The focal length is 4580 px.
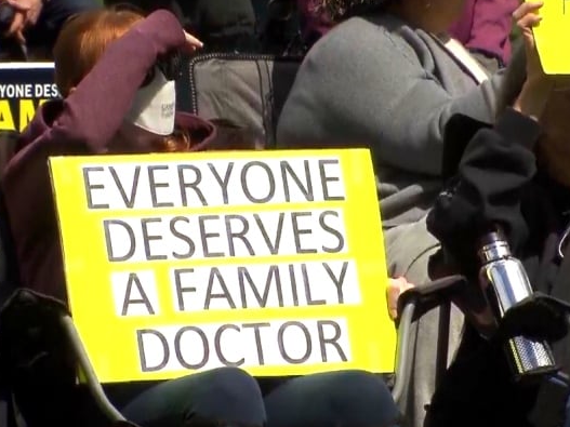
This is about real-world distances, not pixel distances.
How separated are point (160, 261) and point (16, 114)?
533cm

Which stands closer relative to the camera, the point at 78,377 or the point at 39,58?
the point at 78,377

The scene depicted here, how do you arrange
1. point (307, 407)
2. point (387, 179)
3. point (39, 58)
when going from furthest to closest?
point (39, 58) > point (387, 179) > point (307, 407)

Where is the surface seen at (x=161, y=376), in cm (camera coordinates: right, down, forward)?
(-27, 35, 991)

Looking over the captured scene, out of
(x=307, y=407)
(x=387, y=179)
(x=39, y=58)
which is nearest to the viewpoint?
(x=307, y=407)

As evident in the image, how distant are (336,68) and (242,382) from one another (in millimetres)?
2406

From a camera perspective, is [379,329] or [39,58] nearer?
[379,329]

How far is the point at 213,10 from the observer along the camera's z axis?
16779 mm

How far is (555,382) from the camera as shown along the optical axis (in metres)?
9.90

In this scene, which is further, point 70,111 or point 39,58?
point 39,58

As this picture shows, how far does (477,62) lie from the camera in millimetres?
12650

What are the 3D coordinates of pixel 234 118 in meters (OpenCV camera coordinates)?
(-0.14, -0.27, 12.91)

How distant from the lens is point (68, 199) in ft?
32.9

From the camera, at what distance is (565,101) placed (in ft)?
34.4

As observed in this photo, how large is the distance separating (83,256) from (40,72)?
18.1 ft

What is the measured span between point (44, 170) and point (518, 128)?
1067 mm

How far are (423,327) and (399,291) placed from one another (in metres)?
0.59

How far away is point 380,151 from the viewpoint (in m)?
11.8

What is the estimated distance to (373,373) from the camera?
10212 millimetres

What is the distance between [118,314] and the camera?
9952 millimetres

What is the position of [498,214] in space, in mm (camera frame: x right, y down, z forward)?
(461, 2, 9924)

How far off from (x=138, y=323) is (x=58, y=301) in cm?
53

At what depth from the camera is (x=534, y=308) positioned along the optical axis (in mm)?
9573
